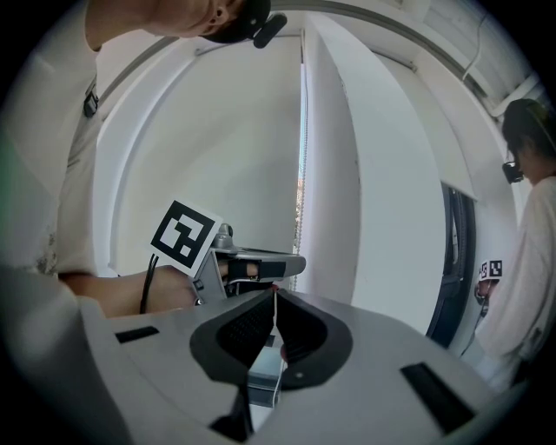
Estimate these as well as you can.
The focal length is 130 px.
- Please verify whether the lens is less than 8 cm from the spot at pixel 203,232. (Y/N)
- N.
